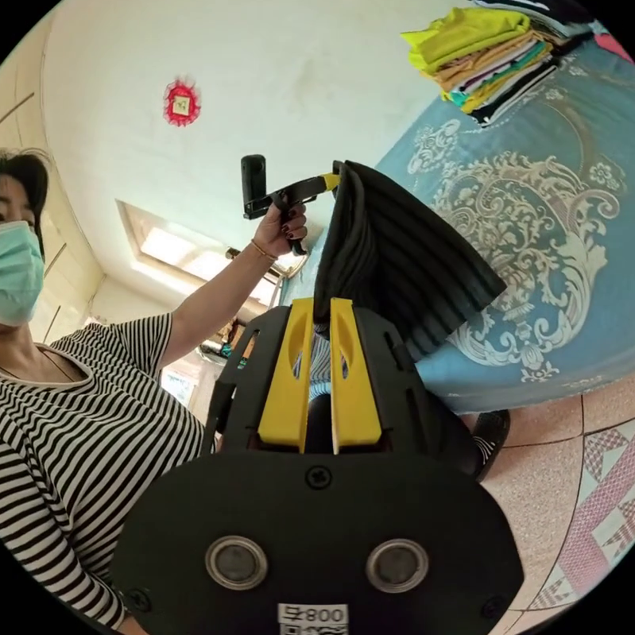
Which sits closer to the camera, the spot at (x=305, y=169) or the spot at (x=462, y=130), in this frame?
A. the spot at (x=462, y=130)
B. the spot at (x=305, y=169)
A. the spot at (x=462, y=130)
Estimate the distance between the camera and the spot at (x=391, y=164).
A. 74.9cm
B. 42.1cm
A. 74.9cm
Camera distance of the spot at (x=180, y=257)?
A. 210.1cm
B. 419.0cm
A. 210.1cm
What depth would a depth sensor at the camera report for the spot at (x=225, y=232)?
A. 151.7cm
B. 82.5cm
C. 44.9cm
A. 151.7cm
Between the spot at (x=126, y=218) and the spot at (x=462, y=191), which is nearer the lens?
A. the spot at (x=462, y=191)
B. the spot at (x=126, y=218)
A. the spot at (x=462, y=191)
